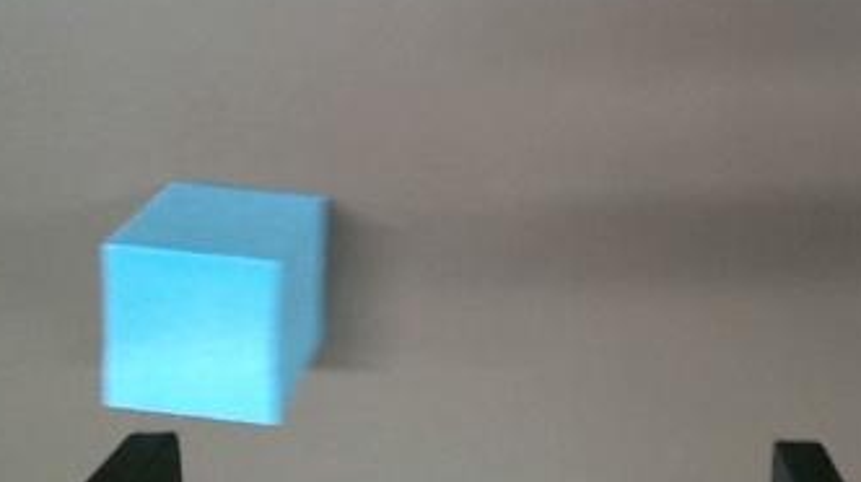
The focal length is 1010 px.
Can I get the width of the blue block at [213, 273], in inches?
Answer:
3.2
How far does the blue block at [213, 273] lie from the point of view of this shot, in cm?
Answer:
32.6
